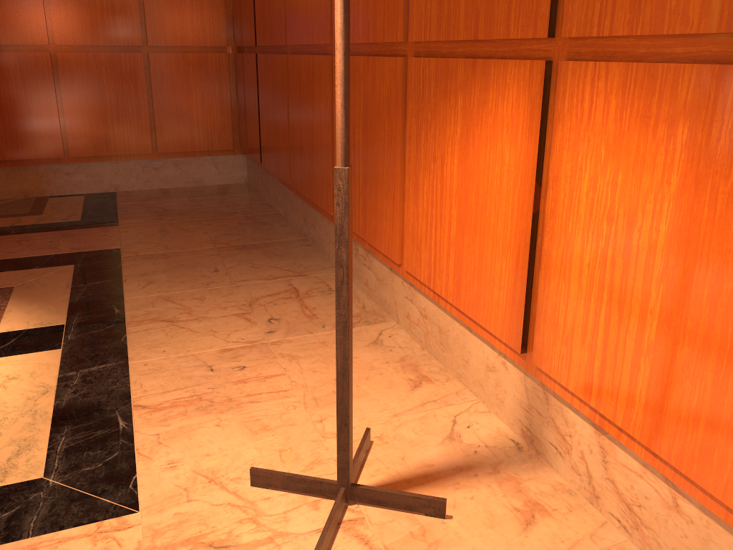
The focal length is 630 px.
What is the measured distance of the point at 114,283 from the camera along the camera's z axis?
3015 mm

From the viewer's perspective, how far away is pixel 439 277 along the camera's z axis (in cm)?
209

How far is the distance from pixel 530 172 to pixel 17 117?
4246 millimetres

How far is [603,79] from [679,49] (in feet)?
0.58

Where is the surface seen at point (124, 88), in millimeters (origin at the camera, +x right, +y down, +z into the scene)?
(-1814, -1210, 4763)

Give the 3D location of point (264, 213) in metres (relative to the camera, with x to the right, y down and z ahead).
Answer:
(-0.70, -0.25, 4.35)

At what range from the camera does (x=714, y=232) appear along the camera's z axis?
1.10 meters

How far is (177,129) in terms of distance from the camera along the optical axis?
498 centimetres

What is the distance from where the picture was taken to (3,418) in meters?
1.91

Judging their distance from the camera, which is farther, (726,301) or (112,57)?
(112,57)

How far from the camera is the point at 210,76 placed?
4.96 meters

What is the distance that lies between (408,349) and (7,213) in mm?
3285

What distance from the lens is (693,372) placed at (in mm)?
1167

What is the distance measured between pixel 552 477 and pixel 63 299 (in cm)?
220

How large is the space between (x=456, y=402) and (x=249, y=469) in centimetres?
69

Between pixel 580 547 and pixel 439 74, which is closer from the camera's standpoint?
pixel 580 547

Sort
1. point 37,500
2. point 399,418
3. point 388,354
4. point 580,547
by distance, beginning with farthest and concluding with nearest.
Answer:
1. point 388,354
2. point 399,418
3. point 37,500
4. point 580,547

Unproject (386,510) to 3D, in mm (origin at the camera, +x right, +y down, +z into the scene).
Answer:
(48, 632, 1535)

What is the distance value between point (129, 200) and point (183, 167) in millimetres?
603

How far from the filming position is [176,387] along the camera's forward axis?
210 centimetres

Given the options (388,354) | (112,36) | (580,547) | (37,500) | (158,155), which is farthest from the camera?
(158,155)

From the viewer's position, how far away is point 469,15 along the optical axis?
1.75 metres

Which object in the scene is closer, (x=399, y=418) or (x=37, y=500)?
(x=37, y=500)
